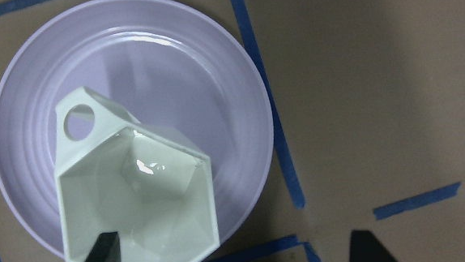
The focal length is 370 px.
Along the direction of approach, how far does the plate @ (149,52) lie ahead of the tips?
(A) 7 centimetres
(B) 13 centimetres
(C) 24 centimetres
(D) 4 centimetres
B
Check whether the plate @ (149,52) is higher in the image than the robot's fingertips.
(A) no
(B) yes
B
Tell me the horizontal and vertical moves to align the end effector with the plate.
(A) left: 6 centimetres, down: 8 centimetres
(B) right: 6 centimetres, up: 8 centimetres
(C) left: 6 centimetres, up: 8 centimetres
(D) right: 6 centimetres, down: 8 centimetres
C
